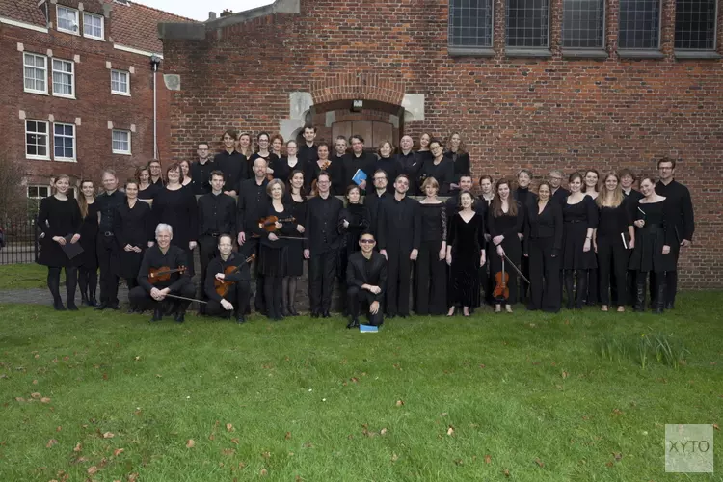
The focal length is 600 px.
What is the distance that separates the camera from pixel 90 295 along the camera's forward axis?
9016 mm

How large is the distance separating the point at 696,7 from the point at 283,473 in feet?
40.2

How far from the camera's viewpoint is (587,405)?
459 cm

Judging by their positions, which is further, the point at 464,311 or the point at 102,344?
the point at 464,311

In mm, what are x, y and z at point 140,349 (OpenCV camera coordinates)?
(-2310, 1132, 6270)

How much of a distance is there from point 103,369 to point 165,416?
5.12ft

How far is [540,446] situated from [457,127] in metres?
8.18

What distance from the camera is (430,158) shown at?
891cm

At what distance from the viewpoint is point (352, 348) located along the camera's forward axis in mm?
6289

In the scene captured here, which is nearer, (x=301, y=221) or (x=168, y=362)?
(x=168, y=362)

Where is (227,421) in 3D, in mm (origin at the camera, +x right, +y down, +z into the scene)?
(-958, 1297, 4309)

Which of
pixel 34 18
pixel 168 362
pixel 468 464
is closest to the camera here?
pixel 468 464

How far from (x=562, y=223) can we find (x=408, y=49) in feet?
15.7

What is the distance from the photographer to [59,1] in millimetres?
26719

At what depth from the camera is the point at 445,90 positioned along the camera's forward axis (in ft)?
36.8

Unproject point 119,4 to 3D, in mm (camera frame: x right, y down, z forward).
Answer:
(-12213, -11921, 30250)

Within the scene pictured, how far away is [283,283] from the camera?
8.09 meters

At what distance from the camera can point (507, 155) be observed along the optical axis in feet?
37.2

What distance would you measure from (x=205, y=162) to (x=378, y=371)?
4930 millimetres

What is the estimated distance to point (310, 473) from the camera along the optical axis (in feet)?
11.6

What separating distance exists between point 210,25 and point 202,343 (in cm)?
677

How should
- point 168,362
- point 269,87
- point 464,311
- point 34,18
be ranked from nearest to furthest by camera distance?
point 168,362 < point 464,311 < point 269,87 < point 34,18

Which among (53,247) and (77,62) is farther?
(77,62)
